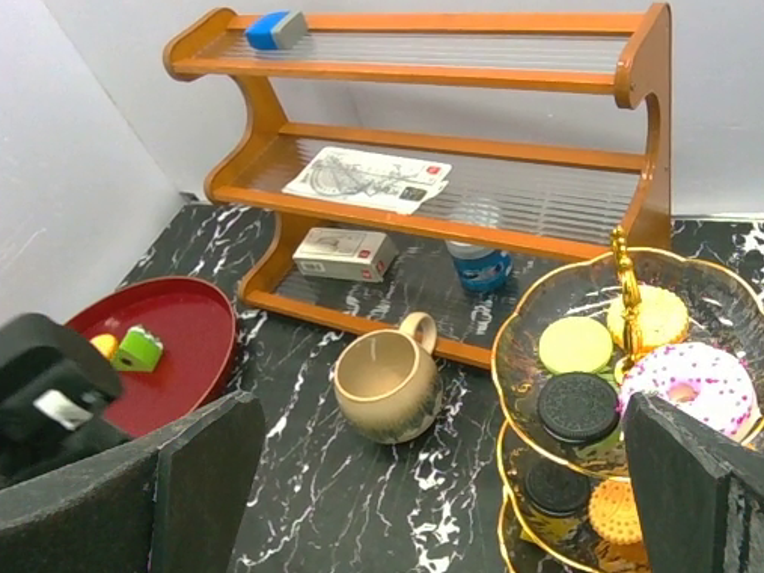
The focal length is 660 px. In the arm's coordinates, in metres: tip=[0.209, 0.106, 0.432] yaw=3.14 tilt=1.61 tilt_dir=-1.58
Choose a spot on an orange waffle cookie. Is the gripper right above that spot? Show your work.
Orange waffle cookie: at (611, 507)
Where the gripper would land: below the image
Error right in the image ≈ 0.033 m
Error up in the image ≈ 0.115 m
Image right, in the arm's axes = (cos(yaw), sin(yaw)) = (cos(3.14), sin(3.14)) = (-1.000, 0.002)
Image up, in the arm's axes = (-sin(yaw), cos(yaw)) = (-0.002, -1.000)
Move = error right * image right + error up * image up = 0.033 * (-1.000, 0.002) + 0.115 * (-0.002, -1.000) = (-0.033, -0.115) m
Goal = tip + move = (0.209, 0.106) + (-0.033, -0.115) = (0.176, -0.009) m
Length of the move = sqrt((-0.033)^2 + (-0.115)^2) = 0.120 m
Lined up (within 0.02 m)? 0.120 >= 0.02, so no
